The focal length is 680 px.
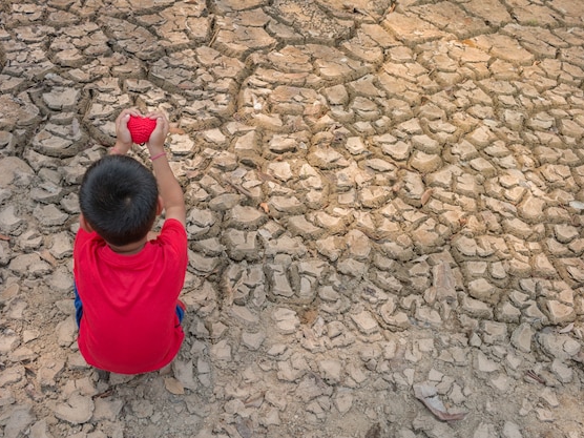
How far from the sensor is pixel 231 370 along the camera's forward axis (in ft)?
7.17

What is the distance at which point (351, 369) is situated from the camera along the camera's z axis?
2.23 m

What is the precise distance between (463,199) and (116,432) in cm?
162

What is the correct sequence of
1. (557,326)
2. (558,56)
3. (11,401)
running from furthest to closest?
(558,56) > (557,326) > (11,401)

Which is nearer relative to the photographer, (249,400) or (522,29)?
(249,400)

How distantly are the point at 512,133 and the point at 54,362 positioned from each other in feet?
7.09

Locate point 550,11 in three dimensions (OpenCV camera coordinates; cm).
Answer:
(146, -117, 385)

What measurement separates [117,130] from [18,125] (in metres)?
0.90

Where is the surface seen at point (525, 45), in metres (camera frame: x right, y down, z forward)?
(1.22, -0.91, 3.57)

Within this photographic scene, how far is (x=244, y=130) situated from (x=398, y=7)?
1365 millimetres

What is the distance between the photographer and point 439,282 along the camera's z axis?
2488mm

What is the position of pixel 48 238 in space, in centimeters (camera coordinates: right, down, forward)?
(-87, 7, 242)

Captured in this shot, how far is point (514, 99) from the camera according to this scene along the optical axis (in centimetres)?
325

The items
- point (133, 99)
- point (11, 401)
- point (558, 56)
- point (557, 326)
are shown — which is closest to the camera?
point (11, 401)

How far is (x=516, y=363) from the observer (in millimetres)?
2300

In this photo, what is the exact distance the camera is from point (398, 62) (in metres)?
3.37

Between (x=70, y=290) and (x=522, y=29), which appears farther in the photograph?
(x=522, y=29)

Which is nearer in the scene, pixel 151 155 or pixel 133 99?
pixel 151 155

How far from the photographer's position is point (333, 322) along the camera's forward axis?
2339 millimetres

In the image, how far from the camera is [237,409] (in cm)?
209

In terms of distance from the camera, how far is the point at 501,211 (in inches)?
108

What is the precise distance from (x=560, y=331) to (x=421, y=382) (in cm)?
57

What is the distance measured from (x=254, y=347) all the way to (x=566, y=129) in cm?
184
